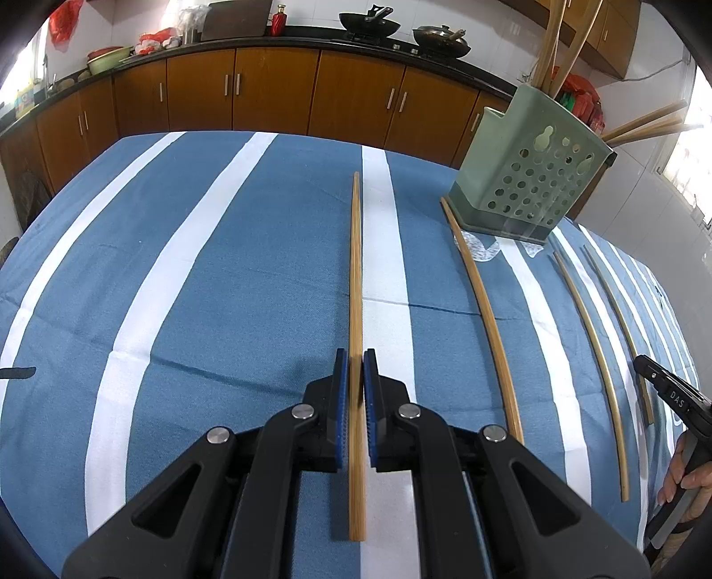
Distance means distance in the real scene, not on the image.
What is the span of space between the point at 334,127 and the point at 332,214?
118.1cm

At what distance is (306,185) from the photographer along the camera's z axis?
22.3 centimetres

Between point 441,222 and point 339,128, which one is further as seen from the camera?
point 339,128

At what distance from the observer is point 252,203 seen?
0.639ft

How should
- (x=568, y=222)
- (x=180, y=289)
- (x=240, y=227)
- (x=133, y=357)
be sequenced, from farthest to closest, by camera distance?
(x=568, y=222) > (x=240, y=227) > (x=180, y=289) > (x=133, y=357)

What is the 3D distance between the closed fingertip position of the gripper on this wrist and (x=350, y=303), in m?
0.035

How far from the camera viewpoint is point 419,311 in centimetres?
16.2

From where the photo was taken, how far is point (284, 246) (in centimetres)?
17.2

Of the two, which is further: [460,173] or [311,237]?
[460,173]

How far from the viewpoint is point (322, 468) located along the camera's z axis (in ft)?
0.215

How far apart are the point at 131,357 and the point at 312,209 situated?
0.528 feet

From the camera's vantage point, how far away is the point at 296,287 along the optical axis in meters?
0.154

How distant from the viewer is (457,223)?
237 mm

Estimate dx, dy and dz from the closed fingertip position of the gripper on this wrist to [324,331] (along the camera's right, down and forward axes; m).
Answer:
(-0.015, -0.013, 0.009)

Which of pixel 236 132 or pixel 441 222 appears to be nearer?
pixel 441 222

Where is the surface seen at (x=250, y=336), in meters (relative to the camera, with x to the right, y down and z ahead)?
(-0.052, 0.024, 0.128)

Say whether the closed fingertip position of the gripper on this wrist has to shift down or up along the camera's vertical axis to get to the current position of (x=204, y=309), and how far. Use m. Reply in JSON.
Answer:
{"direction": "up", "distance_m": 0.024}

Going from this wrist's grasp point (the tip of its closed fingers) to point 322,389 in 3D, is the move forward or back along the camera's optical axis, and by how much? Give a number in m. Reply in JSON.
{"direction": "back", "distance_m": 0.036}

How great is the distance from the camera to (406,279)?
17.6 cm

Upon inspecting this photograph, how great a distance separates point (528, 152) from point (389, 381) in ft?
0.667

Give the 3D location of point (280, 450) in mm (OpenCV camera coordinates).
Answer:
(-20, 42, 61)

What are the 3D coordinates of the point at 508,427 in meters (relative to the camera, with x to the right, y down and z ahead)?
(0.086, 0.077, 0.122)

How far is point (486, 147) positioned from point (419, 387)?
0.640 ft

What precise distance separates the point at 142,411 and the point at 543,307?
0.916 feet

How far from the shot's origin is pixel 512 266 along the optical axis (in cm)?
21.6

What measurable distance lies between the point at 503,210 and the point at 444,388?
0.177 m

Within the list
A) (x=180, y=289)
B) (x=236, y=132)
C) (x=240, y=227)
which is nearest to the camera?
(x=180, y=289)
